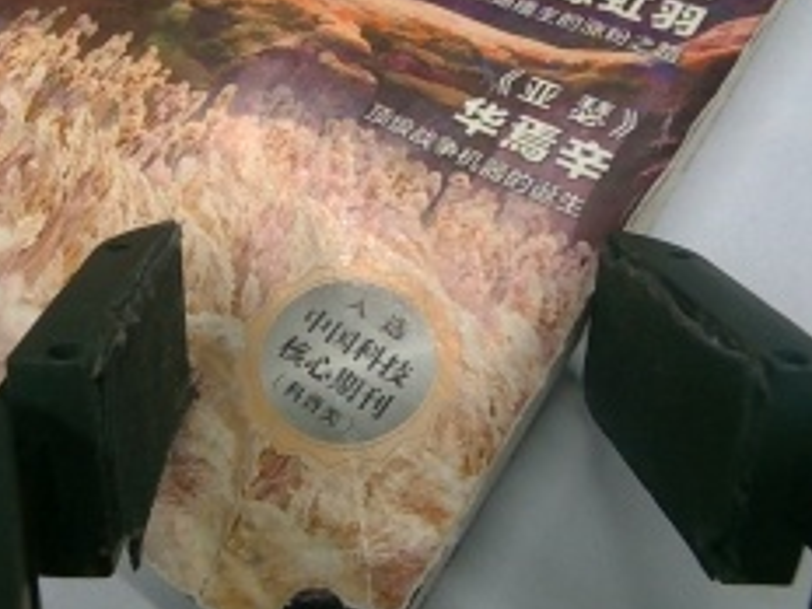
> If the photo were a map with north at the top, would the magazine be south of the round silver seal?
no
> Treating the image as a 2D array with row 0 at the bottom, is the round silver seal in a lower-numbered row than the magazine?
yes
